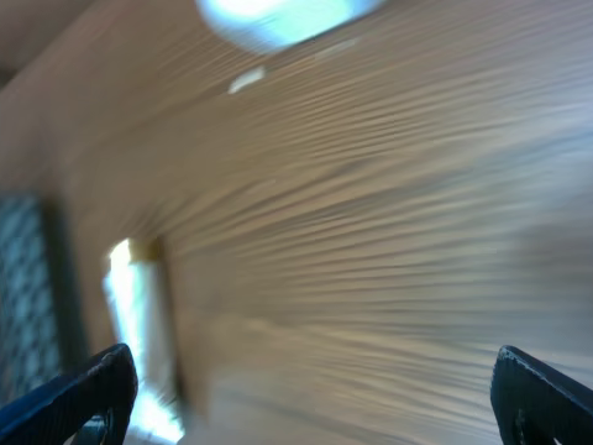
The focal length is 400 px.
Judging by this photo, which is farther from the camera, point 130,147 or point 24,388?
point 24,388

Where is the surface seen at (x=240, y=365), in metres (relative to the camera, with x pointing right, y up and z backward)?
(-0.051, -0.131, -0.370)

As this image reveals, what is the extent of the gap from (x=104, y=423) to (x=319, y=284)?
0.228m

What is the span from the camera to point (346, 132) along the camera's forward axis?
0.279m

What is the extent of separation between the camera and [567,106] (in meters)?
0.195

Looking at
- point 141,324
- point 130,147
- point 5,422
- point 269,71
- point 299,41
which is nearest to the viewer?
point 5,422

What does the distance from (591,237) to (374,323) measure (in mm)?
139

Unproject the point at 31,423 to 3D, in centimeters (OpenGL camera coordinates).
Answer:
(-4.1, -3.1, -6.3)

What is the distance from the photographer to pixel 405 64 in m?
0.247

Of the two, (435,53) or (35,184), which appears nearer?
(435,53)

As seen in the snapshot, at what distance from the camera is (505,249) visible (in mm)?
218

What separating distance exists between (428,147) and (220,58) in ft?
0.695

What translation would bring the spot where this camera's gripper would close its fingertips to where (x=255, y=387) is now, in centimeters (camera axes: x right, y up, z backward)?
(-4.0, -11.3, -26.5)

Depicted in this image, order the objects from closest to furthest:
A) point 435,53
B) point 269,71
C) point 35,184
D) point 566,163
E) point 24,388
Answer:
point 566,163 < point 435,53 < point 269,71 < point 24,388 < point 35,184

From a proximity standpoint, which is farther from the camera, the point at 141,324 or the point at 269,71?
the point at 141,324

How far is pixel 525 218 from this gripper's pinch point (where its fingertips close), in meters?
0.171

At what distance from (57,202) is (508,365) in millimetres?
665

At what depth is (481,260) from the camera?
227 millimetres

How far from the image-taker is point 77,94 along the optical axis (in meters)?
0.544

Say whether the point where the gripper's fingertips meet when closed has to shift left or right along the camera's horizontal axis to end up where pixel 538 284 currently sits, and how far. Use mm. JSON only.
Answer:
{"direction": "right", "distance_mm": 126}

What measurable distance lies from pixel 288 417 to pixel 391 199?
0.673 feet

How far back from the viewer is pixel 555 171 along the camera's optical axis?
200mm

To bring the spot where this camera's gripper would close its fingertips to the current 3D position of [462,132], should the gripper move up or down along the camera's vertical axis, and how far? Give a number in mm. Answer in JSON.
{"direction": "up", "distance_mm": 87}

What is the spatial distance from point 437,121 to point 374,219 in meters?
0.074

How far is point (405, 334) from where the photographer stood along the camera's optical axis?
0.261 metres

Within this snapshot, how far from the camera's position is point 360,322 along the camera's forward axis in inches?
11.17

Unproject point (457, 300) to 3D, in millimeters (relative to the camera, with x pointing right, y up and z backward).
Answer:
(97, -47, -237)
